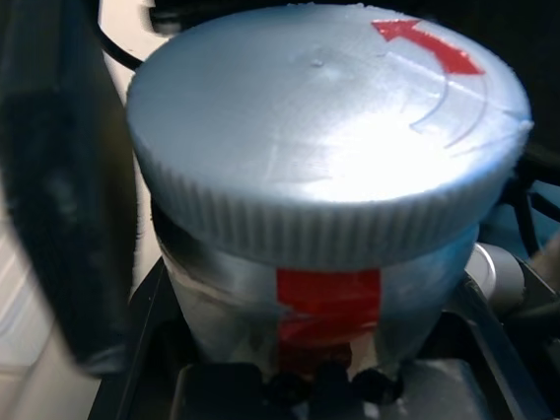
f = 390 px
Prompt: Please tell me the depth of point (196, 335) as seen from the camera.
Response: 8.1 centimetres.

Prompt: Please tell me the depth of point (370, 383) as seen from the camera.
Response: 6.3 centimetres.

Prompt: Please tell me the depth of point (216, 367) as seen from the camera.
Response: 6.5 centimetres.

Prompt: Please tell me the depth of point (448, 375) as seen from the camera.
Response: 6.3 centimetres.

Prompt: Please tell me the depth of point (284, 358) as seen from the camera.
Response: 7.1 centimetres.

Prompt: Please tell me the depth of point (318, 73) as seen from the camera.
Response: 6.8 centimetres.

